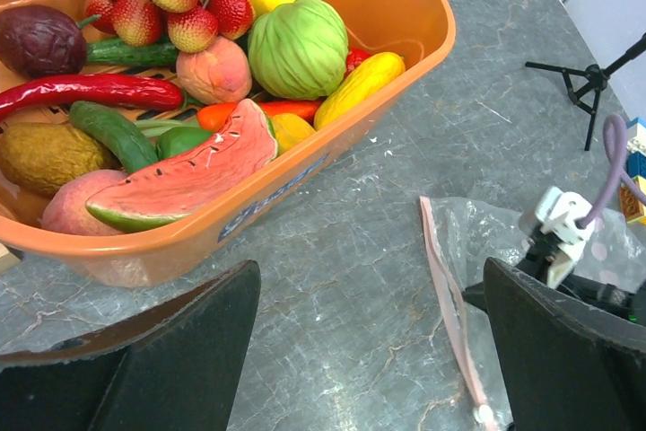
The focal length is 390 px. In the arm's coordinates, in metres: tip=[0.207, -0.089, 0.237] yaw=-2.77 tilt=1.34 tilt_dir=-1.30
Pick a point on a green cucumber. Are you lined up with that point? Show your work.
Green cucumber: at (98, 120)
Spot straight below the gripper: (271, 341)
Gap right in the image ≈ -0.153 m
Gap up in the image ≈ 0.140 m
Image right, in the arm's axes = (cos(yaw), sin(yaw)) = (cos(-2.77), sin(-2.77)) = (-0.932, -0.363)
Image up, in the arm's axes = (-sin(yaw), cos(yaw)) = (0.363, -0.932)
Move = gap right × image right + gap up × image up = -0.153 × (-0.932, -0.363) + 0.140 × (0.363, -0.932) = (0.193, -0.075) m
New position = tip + move = (0.207, -0.089) + (0.193, -0.075) = (0.400, -0.164) m
Length of the move = √(0.193² + (-0.075)²) = 0.207 m
Lined up (within 0.02 m)? 0.207 ≥ 0.02, so no
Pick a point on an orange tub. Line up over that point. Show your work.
Orange tub: at (132, 256)
Spot straight below the gripper: (271, 341)
Gap right in the image ≈ -0.092 m
Gap up in the image ≈ 0.015 m
Image right, in the arm's axes = (cos(yaw), sin(yaw)) = (cos(-2.77), sin(-2.77)) = (-0.932, -0.363)
Image up, in the arm's axes = (-sin(yaw), cos(yaw)) = (0.363, -0.932)
Move = gap right × image right + gap up × image up = -0.092 × (-0.932, -0.363) + 0.015 × (0.363, -0.932) = (0.091, 0.019) m
New position = tip + move = (0.207, -0.089) + (0.091, 0.019) = (0.298, -0.070) m
Length of the move = √(0.091² + 0.019²) = 0.093 m
Already lined up (within 0.02 m)? 0.093 ≥ 0.02, so no
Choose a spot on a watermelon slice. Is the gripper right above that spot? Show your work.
Watermelon slice: at (166, 190)
Spot straight below the gripper: (271, 341)
Gap right in the image ≈ -0.091 m
Gap up in the image ≈ 0.074 m
Image right, in the arm's axes = (cos(yaw), sin(yaw)) = (cos(-2.77), sin(-2.77)) = (-0.932, -0.363)
Image up, in the arm's axes = (-sin(yaw), cos(yaw)) = (0.363, -0.932)
Move = gap right × image right + gap up × image up = -0.091 × (-0.932, -0.363) + 0.074 × (0.363, -0.932) = (0.112, -0.036) m
New position = tip + move = (0.207, -0.089) + (0.112, -0.036) = (0.319, -0.125) m
Length of the move = √(0.112² + (-0.036)²) = 0.118 m
Lined up (within 0.02 m)? 0.118 ≥ 0.02, so no
